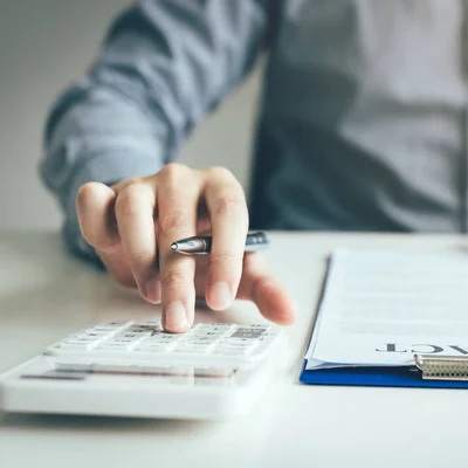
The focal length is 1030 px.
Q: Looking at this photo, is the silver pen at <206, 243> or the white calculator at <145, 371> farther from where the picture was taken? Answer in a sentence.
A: Comparing the silver pen at <206, 243> with the white calculator at <145, 371>, the object at greater depth is the silver pen.
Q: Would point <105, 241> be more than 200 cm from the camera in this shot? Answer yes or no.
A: no
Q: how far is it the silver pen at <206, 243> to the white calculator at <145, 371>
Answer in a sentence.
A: Going straight from the silver pen at <206, 243> to the white calculator at <145, 371> covers 13.7 cm.
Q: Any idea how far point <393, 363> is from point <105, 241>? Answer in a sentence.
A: The segment joining point <393, 363> and point <105, 241> has a length of 22.8 cm.
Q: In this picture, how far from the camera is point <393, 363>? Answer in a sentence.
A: Looking through the camera, point <393, 363> is about 54.4 cm away.
